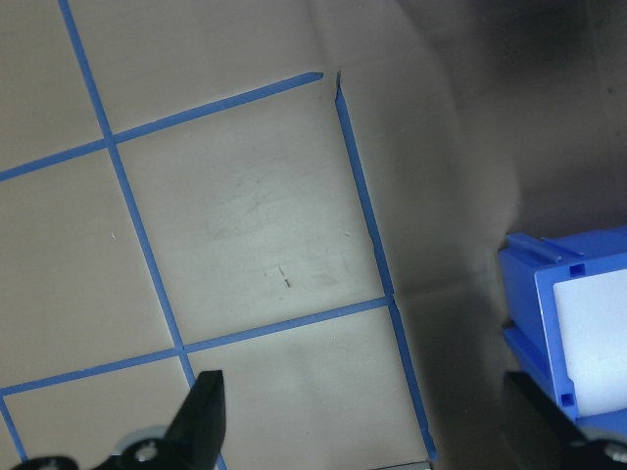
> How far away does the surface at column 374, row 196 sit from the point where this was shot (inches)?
17.9 inches
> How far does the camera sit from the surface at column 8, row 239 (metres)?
0.499 metres
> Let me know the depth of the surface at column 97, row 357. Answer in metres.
0.513 metres
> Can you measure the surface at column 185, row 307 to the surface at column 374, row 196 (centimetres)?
23.6 centimetres
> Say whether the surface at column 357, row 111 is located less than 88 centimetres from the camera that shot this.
Yes
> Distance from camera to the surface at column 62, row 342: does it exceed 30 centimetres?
Yes
